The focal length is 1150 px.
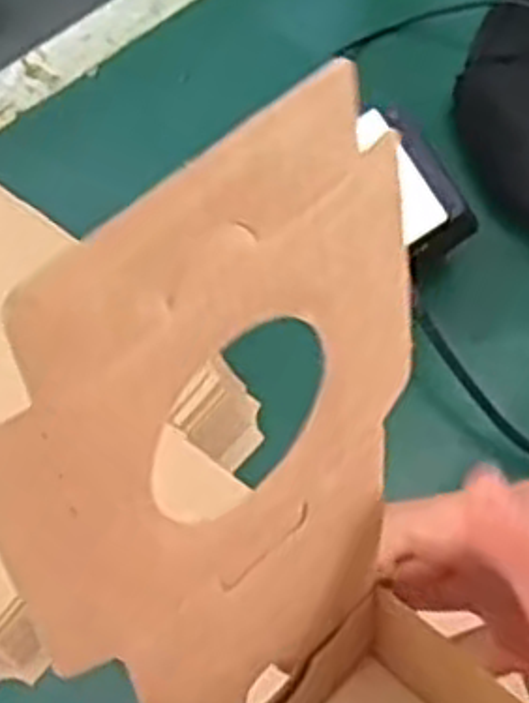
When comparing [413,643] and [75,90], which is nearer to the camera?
[413,643]

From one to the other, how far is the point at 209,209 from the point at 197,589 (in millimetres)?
109

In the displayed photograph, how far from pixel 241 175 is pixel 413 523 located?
193 mm

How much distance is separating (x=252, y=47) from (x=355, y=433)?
45.8 centimetres

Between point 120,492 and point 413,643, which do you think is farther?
point 413,643

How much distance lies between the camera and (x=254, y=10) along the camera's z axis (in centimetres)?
72.9

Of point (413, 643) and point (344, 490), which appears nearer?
point (344, 490)

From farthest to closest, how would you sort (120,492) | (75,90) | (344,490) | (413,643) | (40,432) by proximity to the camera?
(75,90)
(413,643)
(344,490)
(120,492)
(40,432)

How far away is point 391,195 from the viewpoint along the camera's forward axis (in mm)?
262

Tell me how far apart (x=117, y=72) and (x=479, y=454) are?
0.306 m

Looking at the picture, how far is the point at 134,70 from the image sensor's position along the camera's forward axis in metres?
0.689

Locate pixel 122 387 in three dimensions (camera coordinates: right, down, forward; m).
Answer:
(-0.028, 0.007, 0.226)

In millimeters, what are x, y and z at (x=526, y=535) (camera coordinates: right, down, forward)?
(76, 53, 361)

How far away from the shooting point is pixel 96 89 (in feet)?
2.232

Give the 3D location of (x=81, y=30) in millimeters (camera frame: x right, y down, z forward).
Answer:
(-116, -204, 711)

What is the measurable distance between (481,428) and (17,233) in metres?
0.261

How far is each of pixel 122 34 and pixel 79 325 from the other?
54.7cm

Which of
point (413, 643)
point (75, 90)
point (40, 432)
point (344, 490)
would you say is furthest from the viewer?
point (75, 90)

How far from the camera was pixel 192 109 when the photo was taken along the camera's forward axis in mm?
676

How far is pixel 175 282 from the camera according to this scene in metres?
0.222

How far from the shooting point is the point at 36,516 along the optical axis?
0.230m

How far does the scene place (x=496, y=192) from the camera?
2.123ft

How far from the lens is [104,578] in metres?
0.253
